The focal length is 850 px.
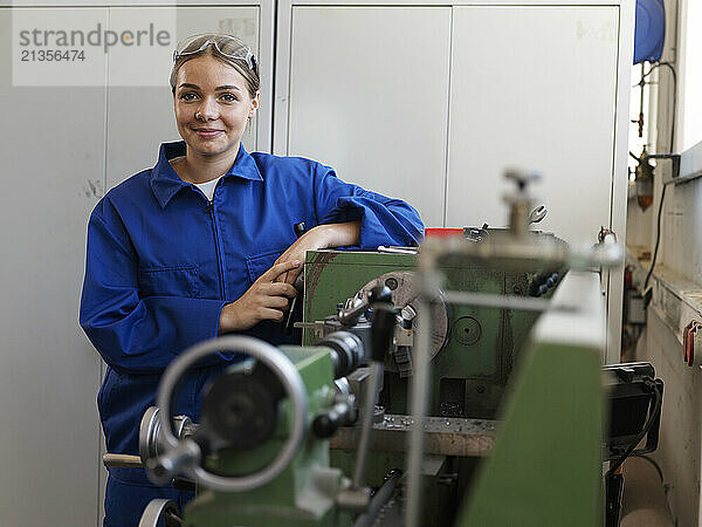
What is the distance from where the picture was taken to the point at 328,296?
154cm

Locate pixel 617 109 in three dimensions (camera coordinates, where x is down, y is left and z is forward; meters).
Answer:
(-0.40, -0.70, 2.24)

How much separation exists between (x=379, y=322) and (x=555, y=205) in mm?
1367

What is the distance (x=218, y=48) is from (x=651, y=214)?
9.81 ft

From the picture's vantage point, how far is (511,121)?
90.7 inches

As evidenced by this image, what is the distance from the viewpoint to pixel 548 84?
2.27 meters

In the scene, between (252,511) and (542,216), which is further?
(542,216)

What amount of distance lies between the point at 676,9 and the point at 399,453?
7.82 feet

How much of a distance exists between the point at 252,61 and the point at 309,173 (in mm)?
287

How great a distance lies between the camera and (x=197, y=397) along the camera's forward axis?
5.95ft

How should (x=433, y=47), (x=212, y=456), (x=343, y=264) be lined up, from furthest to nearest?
1. (x=433, y=47)
2. (x=343, y=264)
3. (x=212, y=456)

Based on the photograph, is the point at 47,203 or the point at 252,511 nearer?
the point at 252,511

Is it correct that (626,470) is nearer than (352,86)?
No

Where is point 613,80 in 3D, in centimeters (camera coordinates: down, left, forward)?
(-48, -69, 224)

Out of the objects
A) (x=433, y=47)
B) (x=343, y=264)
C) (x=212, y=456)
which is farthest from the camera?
(x=433, y=47)

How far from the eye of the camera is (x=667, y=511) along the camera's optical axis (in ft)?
8.55

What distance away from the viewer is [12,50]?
8.05ft

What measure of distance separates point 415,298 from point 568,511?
59 centimetres

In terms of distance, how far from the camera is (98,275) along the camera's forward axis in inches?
72.4

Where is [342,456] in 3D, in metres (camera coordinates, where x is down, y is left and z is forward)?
(0.31, 0.01, 1.37)

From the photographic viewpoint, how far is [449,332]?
4.88 ft

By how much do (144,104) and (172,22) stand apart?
242mm

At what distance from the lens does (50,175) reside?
2.46m
